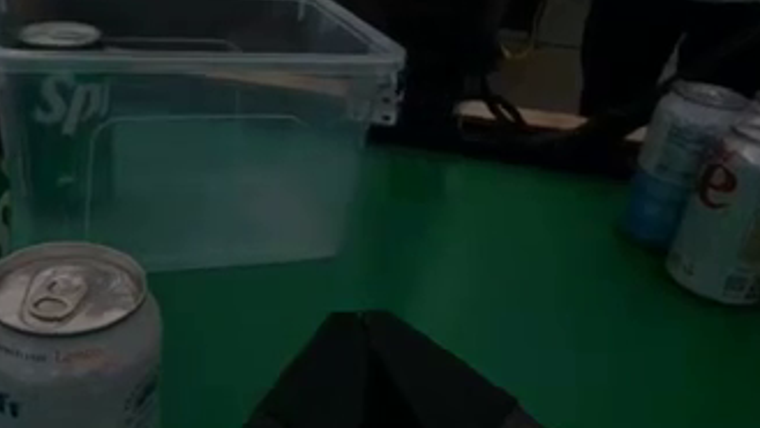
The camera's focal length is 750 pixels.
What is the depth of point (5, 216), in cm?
34.3
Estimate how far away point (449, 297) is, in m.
0.496
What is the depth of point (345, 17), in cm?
52.7
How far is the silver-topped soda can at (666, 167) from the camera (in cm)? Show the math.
Physical size ≈ 12.5 cm
Endpoints: (629, 234), (712, 87)
Size in pixels = sqrt((712 - 629)^2 + (234 - 87)^2) = 169 px
Distance from the camera = focal length * physical size / size in pixels = 750 * 12.5 / 169 = 55.5 cm
